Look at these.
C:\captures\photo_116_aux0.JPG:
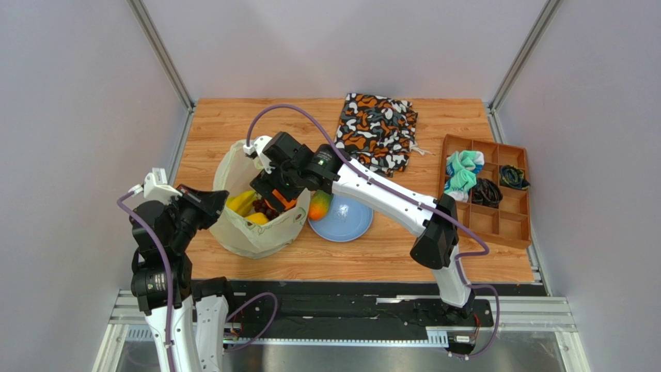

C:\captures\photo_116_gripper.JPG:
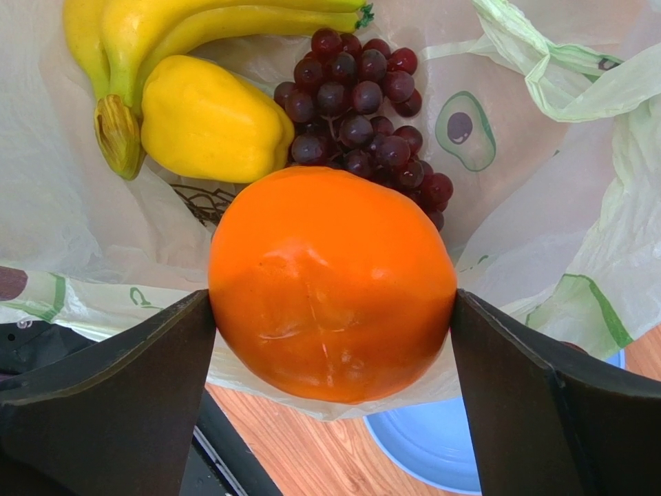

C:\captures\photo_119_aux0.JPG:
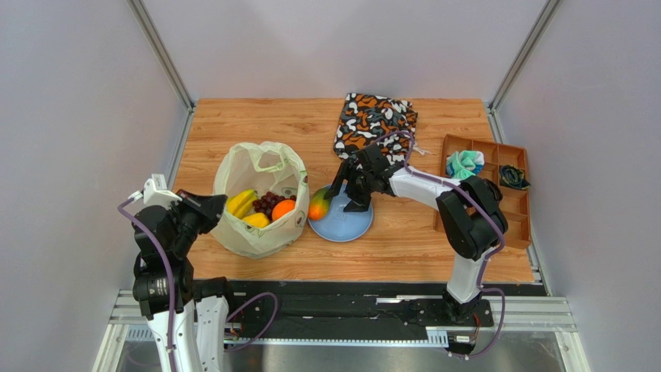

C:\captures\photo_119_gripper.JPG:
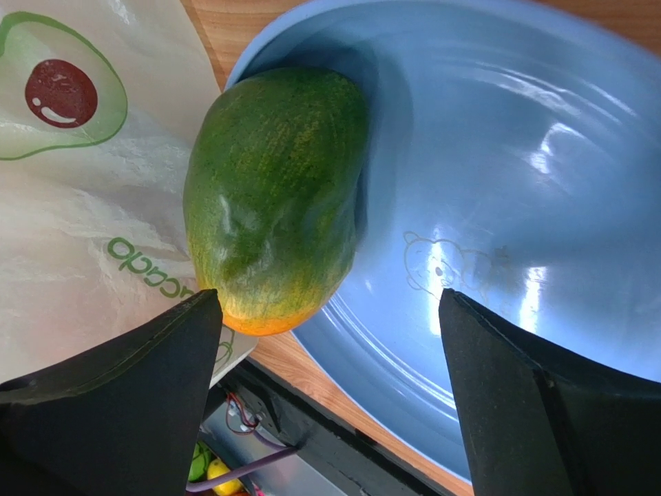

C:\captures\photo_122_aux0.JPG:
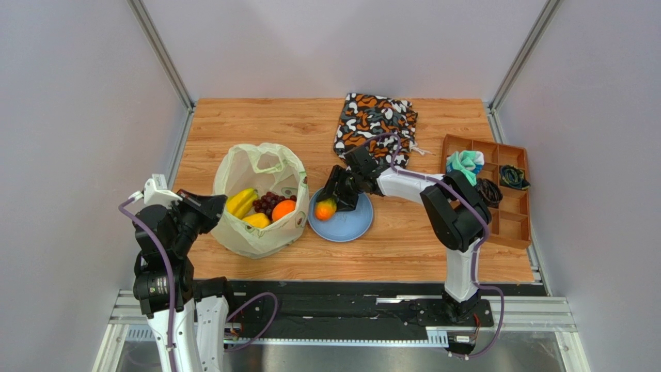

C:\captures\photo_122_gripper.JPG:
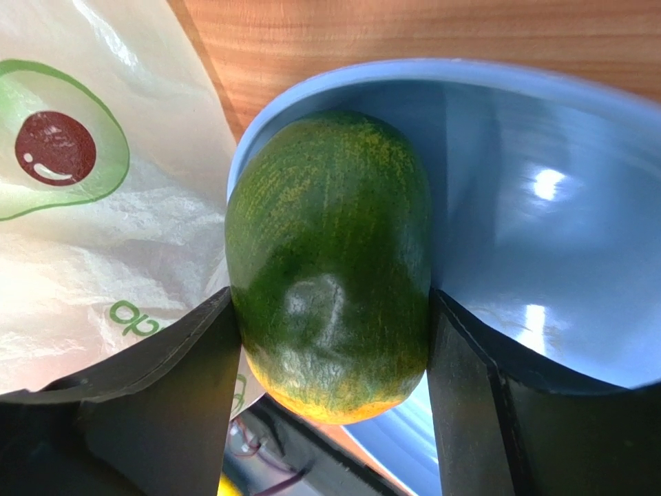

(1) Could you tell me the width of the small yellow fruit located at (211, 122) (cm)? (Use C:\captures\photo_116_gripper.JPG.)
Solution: 9 cm
